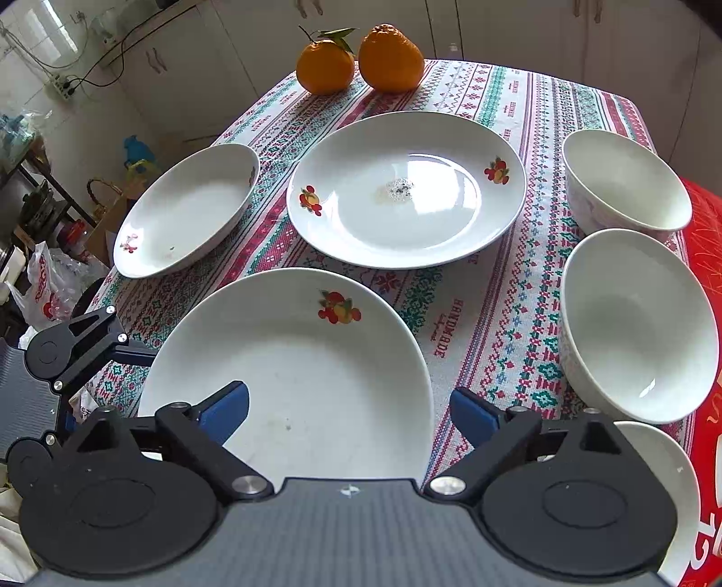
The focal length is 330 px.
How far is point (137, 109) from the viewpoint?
1.341 metres

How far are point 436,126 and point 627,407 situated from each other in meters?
0.265

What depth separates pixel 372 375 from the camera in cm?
18.3

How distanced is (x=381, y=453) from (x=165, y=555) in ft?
0.459

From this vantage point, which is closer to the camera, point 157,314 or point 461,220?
point 461,220

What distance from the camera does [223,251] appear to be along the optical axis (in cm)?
28.3

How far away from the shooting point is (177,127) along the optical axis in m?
1.445

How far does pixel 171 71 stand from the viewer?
109.1 cm

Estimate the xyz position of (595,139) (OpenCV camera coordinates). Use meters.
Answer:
(0.192, -0.132, 0.184)

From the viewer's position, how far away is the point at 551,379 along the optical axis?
0.165 metres

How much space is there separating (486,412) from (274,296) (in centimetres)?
15.2

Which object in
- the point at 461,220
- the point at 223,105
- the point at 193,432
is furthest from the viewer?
the point at 223,105

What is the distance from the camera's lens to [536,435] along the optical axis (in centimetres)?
7.7

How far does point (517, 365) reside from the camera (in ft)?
0.573

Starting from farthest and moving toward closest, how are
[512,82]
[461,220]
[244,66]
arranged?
[244,66] > [512,82] > [461,220]

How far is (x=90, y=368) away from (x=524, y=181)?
326 mm

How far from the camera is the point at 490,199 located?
0.745 ft

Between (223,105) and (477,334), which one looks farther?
(223,105)

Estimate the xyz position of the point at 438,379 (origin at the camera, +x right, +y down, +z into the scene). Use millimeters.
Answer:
(51, 40, 184)

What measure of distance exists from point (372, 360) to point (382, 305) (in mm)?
31

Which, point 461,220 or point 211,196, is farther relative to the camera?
point 211,196

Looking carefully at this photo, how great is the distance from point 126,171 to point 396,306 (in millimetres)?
1866

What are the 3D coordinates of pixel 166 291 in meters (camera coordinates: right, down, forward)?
(-0.169, -0.017, 0.279)
